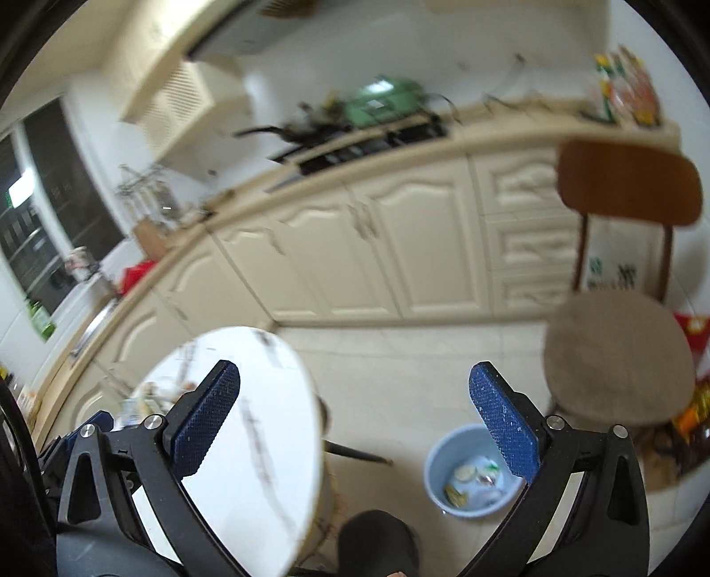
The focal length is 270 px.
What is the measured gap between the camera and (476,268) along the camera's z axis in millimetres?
935

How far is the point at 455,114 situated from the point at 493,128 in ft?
1.060

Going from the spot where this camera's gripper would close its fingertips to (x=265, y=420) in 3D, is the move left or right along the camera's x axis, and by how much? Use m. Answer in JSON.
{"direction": "left", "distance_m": 0.115}

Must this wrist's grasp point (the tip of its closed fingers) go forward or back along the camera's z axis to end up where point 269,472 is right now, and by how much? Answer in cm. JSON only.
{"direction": "forward", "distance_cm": 12.2}

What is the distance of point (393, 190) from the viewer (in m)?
0.842

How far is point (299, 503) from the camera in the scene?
20.9 cm

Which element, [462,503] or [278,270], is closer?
[462,503]

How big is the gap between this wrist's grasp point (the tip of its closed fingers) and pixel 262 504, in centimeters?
24.2

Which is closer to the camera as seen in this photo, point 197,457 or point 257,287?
point 197,457

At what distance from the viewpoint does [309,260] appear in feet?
3.872

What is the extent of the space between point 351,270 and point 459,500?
96.1 centimetres

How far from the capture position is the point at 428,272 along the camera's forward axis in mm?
1023

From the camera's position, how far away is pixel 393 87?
2.339 feet

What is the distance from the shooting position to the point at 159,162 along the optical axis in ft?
4.727

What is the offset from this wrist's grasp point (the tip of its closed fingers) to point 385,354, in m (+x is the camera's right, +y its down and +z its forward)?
(0.151, 0.277, 1.104)

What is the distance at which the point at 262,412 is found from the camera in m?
0.326

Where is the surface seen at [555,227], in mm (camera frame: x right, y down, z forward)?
(666, -195, 705)

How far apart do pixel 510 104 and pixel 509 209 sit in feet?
2.195

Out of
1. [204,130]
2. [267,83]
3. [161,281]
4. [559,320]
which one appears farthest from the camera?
[204,130]

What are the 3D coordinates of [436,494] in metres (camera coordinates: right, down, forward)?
(0.212, 0.529, 0.525)

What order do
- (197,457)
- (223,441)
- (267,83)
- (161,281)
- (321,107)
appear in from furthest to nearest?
(267,83) > (161,281) > (321,107) > (223,441) > (197,457)

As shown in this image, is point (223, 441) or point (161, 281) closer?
point (223, 441)

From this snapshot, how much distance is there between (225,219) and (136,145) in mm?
1100

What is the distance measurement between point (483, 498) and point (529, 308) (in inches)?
29.45

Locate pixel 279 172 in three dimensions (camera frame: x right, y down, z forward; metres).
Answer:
(-0.421, -0.655, 1.451)

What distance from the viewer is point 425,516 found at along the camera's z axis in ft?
2.054

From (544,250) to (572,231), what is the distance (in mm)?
127
